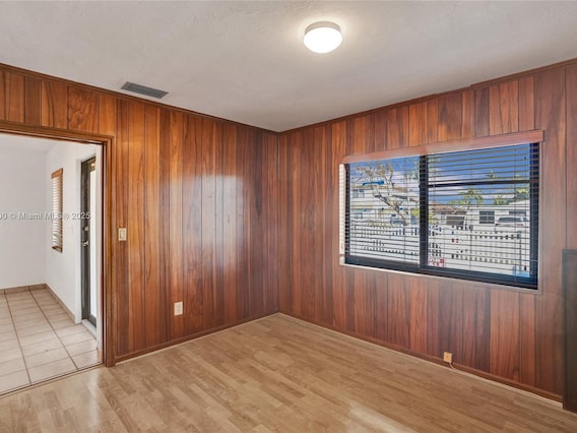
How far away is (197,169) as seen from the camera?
3.57 m

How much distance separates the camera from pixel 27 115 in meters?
2.49

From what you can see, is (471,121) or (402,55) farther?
(471,121)

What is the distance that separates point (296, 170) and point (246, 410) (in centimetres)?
277

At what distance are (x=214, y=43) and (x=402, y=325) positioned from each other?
296 centimetres

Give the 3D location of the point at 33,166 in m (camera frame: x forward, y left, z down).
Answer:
(5.64, 4.52, -0.89)

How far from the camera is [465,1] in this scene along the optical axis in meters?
1.66

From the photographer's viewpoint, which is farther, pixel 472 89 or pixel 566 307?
pixel 472 89

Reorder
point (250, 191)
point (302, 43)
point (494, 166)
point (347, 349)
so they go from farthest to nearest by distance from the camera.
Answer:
1. point (250, 191)
2. point (347, 349)
3. point (494, 166)
4. point (302, 43)

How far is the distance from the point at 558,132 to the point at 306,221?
2.55 meters

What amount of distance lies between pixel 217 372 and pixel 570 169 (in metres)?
3.21

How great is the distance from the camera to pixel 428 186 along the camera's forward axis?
308cm

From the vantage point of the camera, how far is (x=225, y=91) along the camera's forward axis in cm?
292

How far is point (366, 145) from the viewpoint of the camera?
3487 mm

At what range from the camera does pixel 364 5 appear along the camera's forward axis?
5.52 ft

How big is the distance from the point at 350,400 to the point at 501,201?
78.5 inches

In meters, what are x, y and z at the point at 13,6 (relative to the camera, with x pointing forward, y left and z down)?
(1.68, 1.45, -1.10)

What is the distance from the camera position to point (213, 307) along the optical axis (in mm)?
3747

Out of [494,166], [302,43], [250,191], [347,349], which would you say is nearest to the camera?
[302,43]

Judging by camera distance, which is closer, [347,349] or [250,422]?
[250,422]

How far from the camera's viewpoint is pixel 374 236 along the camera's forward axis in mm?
3533

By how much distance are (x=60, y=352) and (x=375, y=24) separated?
13.1 feet

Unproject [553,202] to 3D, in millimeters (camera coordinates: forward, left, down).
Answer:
(2408, -1966, -101)
